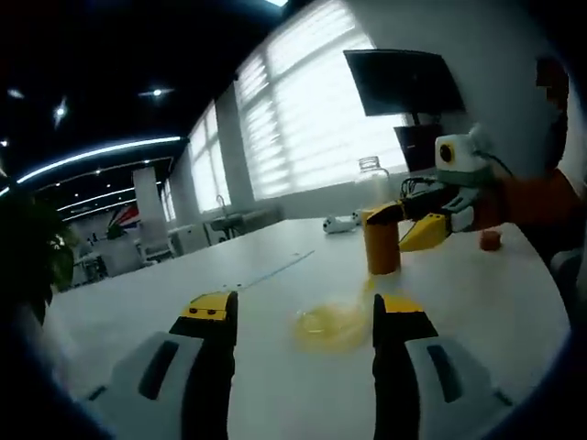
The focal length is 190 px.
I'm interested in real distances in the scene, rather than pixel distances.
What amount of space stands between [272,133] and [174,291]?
1716mm

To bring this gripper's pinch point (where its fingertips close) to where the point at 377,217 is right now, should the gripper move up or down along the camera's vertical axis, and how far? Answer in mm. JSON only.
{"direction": "up", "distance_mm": 41}

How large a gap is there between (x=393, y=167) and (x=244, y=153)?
1686 mm

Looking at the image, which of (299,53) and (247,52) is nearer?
(299,53)

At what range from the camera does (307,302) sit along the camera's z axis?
0.29 m

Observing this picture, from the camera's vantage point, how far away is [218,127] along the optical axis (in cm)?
249.5

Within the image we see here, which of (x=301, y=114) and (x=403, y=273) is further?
(x=301, y=114)

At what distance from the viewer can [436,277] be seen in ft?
0.81

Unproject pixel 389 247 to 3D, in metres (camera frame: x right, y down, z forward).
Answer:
(0.156, 0.063, 0.308)

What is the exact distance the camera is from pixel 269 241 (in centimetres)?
78.9

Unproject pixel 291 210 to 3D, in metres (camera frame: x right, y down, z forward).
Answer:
(-0.080, -0.005, 1.816)

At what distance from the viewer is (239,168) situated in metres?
2.28

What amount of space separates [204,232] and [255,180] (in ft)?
3.89

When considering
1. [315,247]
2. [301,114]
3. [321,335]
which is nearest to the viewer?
[321,335]

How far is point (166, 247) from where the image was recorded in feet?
7.21

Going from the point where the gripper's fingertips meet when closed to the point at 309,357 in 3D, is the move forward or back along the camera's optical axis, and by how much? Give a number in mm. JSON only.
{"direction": "forward", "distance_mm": 48}

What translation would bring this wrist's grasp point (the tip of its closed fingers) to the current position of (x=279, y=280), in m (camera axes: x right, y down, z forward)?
(-0.042, 0.101, 0.281)

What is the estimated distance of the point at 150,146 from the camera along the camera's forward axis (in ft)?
11.10

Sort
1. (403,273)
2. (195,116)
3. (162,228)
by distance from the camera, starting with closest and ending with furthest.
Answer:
1. (403,273)
2. (162,228)
3. (195,116)

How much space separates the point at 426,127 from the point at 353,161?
607mm

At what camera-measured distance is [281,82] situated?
1604 millimetres

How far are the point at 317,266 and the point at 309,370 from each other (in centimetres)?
28.9

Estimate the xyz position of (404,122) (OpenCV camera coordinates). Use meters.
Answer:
(0.660, -0.561, 1.009)

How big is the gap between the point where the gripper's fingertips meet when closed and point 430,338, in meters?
0.09

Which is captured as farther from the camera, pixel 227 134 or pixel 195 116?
pixel 195 116

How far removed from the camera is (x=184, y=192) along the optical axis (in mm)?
4221

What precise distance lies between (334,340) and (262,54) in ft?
8.22
